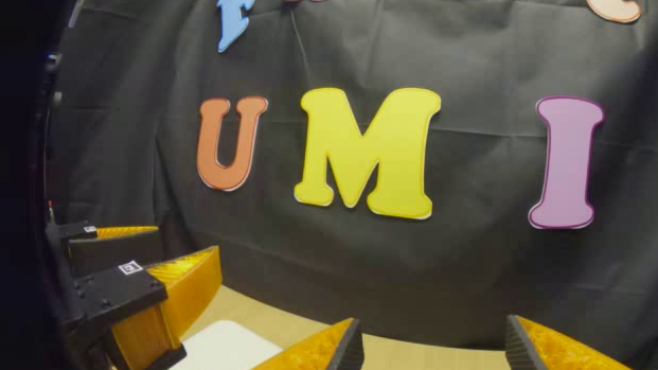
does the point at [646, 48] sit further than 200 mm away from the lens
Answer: yes
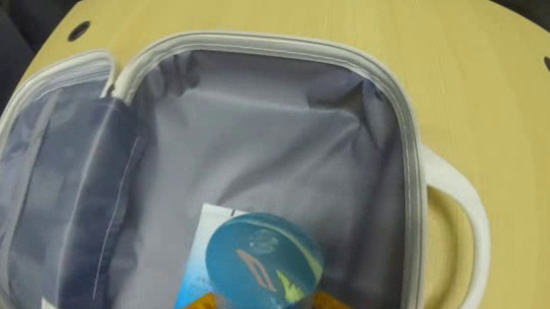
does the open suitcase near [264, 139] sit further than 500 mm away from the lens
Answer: no
